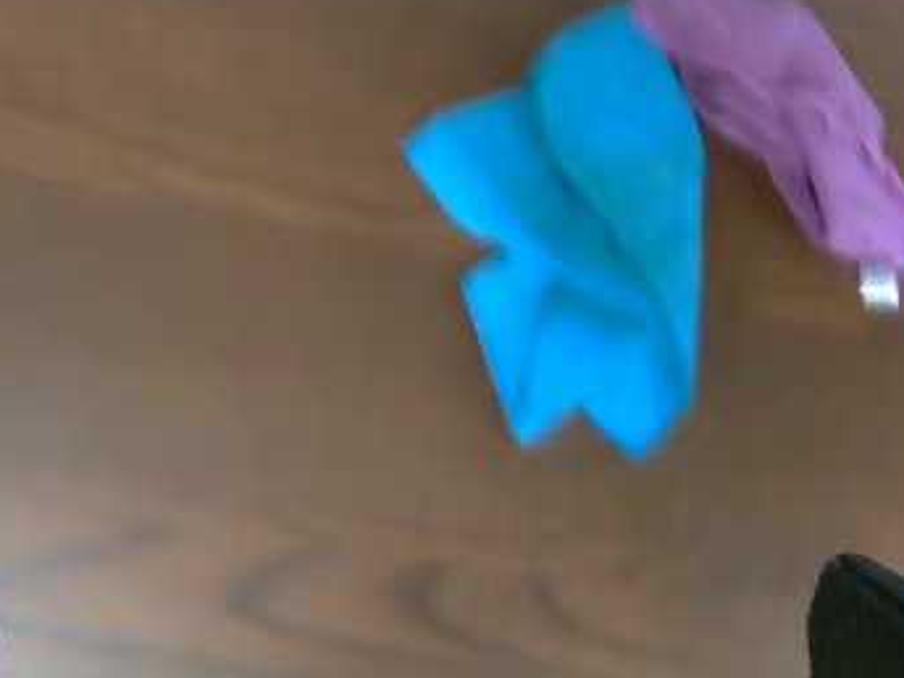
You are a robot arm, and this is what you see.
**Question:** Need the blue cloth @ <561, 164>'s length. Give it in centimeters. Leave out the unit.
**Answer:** 24.0

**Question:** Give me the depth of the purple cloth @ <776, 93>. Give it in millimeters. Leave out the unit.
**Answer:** 532

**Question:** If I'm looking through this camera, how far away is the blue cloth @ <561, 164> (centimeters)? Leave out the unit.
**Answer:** 53.2

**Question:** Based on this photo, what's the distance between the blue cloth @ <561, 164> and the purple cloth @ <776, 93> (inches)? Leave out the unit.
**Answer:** 5.6

